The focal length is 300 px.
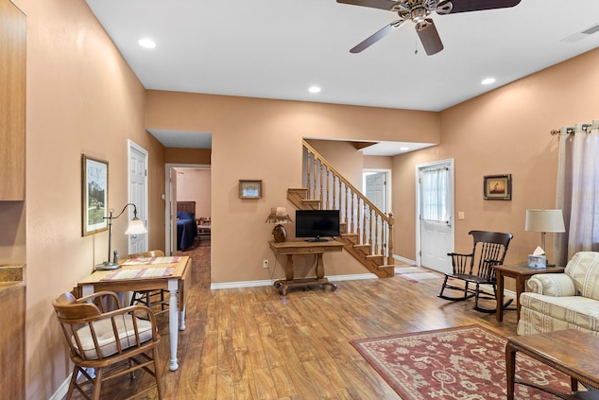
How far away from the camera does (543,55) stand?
11.2ft

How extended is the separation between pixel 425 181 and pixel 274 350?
4.67m

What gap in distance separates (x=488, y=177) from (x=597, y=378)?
3585 mm

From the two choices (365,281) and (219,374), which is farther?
(365,281)

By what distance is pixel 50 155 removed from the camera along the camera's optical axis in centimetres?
197

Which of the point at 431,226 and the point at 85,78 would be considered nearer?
the point at 85,78

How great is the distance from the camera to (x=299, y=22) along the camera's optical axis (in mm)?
2779

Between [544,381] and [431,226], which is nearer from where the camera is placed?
[544,381]

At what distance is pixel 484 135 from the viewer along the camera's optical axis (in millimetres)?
4621

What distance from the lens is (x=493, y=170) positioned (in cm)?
447

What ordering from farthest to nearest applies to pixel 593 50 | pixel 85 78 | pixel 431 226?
pixel 431 226 → pixel 593 50 → pixel 85 78

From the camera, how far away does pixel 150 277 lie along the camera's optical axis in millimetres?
2332

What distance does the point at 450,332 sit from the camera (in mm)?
3039

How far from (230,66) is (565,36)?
3610 mm

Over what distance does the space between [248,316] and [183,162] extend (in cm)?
403

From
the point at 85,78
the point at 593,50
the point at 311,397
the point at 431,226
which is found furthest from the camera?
the point at 431,226

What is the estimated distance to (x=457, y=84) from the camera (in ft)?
14.0

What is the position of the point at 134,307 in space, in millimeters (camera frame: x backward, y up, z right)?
(-1869, -677, -1036)

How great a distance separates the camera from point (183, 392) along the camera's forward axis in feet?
6.87

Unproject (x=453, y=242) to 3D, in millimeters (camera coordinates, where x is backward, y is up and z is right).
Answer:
(-5265, -752, 2720)

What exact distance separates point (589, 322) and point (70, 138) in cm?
428

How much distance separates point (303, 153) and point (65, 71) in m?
3.69

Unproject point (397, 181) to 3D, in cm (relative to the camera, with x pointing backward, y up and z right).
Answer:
(-694, 44, 228)
